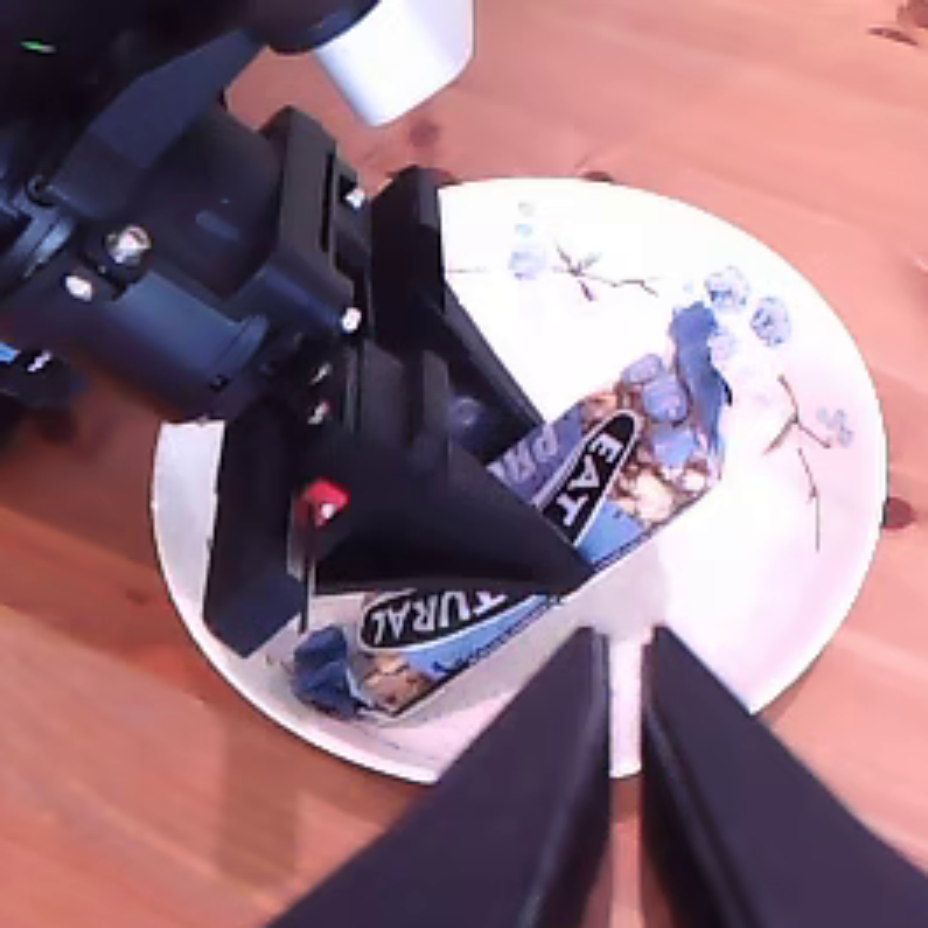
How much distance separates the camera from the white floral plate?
48 cm
